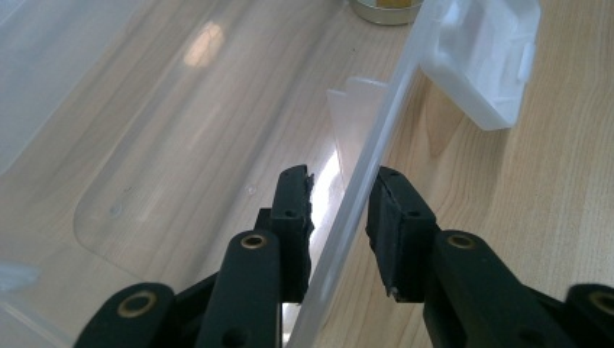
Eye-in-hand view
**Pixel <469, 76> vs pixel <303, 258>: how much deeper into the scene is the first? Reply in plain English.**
Pixel <469, 76> sits 2.4 centimeters further back.

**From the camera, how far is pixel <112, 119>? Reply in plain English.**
Roughly 23.1 centimeters.

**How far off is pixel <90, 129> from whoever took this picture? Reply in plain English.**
That's 23.1 centimeters.

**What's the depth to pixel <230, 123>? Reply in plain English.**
Estimated at 21.3 centimeters.

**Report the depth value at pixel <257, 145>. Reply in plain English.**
Its depth is about 20.3 centimeters.

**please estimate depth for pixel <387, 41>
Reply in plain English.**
It's roughly 21.9 centimeters from the lens.

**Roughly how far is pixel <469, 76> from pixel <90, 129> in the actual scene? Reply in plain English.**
Somewhere around 24.9 centimeters.

